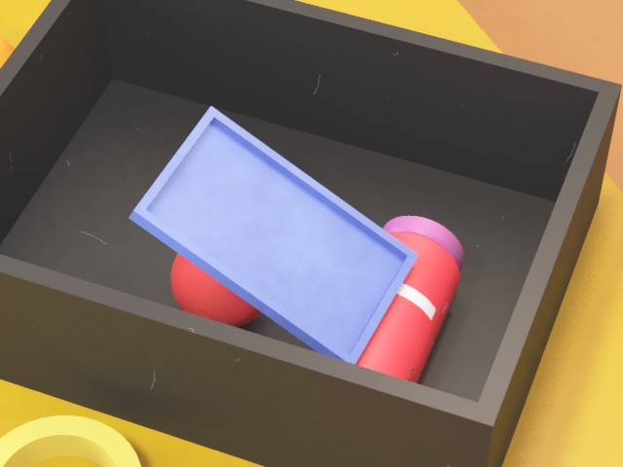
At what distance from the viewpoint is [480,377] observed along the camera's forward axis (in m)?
1.10

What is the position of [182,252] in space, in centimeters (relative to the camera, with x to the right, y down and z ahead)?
(-7.9, 1.2, 101.4)

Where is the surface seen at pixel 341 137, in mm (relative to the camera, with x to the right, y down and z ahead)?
(22, -72, 1244)

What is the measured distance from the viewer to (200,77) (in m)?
1.25

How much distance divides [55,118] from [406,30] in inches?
10.44

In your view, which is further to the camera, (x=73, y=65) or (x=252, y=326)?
(x=73, y=65)

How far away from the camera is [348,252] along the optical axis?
3.489 ft

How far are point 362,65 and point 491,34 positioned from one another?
4.365 feet

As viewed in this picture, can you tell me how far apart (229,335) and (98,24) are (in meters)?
0.35

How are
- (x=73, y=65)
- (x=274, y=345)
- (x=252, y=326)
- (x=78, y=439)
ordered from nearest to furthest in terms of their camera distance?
(x=274, y=345)
(x=78, y=439)
(x=252, y=326)
(x=73, y=65)

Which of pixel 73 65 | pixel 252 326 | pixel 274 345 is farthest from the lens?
pixel 73 65

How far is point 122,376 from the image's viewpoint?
1.05m

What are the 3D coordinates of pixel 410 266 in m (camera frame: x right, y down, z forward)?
(0.064, 0.021, 1.069)

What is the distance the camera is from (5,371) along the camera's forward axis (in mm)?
1095

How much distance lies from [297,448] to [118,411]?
0.13 metres

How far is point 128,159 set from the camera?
1.24 meters

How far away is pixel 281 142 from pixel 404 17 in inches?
6.92

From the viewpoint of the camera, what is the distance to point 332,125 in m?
1.24

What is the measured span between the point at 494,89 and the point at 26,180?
340 mm

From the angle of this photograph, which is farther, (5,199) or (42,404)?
(5,199)

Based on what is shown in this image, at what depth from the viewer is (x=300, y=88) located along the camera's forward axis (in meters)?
1.22

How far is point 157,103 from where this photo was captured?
1275 millimetres
